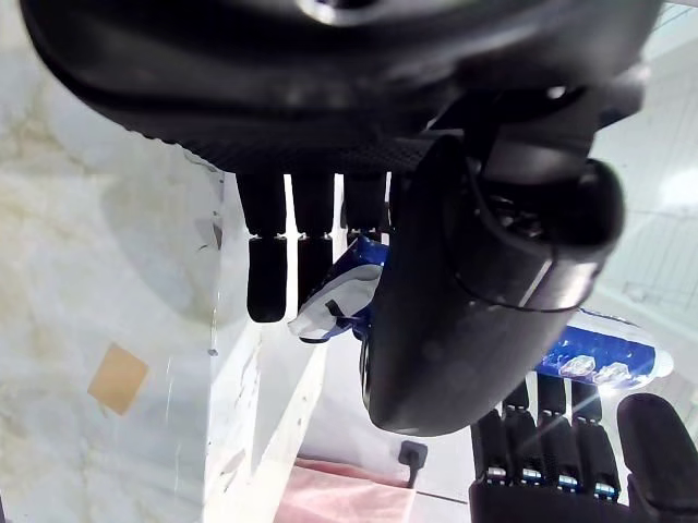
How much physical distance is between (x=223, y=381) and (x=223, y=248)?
0.081 m

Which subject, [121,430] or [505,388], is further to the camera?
[121,430]

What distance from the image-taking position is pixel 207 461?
19.1 cm

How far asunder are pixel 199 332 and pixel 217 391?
39mm

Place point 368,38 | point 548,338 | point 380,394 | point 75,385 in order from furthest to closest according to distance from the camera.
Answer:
point 75,385 > point 380,394 > point 548,338 > point 368,38

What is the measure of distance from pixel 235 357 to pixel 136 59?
0.601 ft

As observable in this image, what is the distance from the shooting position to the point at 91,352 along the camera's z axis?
171 millimetres

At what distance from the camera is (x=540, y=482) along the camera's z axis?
0.533ft

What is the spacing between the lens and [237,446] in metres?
0.237

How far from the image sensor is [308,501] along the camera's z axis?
2.358ft

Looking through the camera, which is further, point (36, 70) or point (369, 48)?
point (36, 70)

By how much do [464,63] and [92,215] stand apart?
0.178 metres

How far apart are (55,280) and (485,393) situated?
7.94 inches

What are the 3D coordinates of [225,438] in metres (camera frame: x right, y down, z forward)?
(-0.086, 0.104, 0.209)

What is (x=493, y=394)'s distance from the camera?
2.77 inches

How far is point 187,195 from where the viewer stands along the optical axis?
0.150m

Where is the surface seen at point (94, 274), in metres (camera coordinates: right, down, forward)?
(-0.130, 0.000, 0.161)

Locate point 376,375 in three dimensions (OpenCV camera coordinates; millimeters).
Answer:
(4, 25, 83)

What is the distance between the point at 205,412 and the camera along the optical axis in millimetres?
179

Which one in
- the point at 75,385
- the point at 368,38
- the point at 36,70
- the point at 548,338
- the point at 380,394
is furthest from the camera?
the point at 75,385

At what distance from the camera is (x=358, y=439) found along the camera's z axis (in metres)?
0.751

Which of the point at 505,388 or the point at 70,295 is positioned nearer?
the point at 505,388

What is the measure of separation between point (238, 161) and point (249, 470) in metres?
0.286
